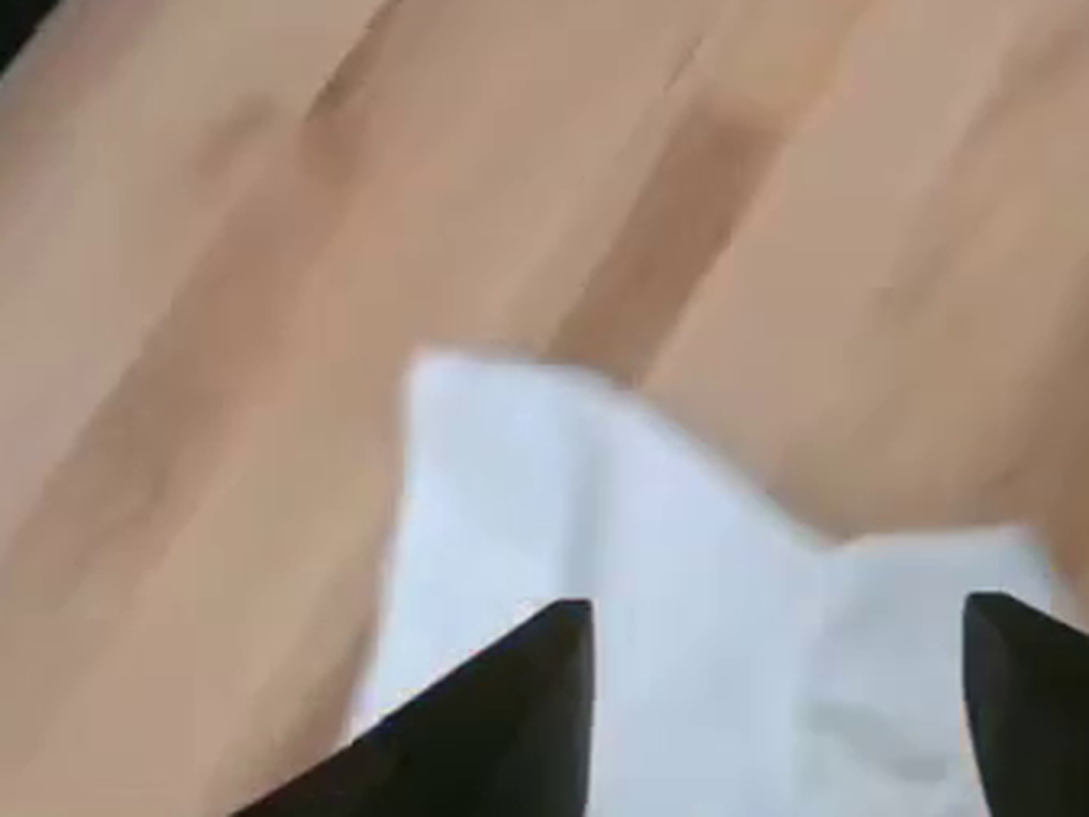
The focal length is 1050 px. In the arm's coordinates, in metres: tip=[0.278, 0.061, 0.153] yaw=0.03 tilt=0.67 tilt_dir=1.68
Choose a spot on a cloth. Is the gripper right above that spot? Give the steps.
Cloth: at (754, 747)
Where the gripper would land: (779, 739)
Gap right in the picture ≈ -0.006 m
Gap up in the picture ≈ -0.001 m
Picture right, in the arm's axes = (cos(yaw), sin(yaw)) = (cos(0.03), sin(0.03)) = (1.000, 0.030)
Picture up, in the arm's axes = (-sin(yaw), cos(yaw)) = (-0.030, 1.000)
Move = gap right * picture right + gap up * picture up = -0.006 * (1.000, 0.030) + (-0.001) * (-0.030, 1.000) = (-0.006, -0.001) m
Target = tip + move = (0.278, 0.061) + (-0.006, -0.001) = (0.272, 0.060) m
Length of the move = sqrt((-0.006)^2 + (-0.001)^2) = 0.006 m
Lined up (within 0.02 m)? 0.006 < 0.02, so yes
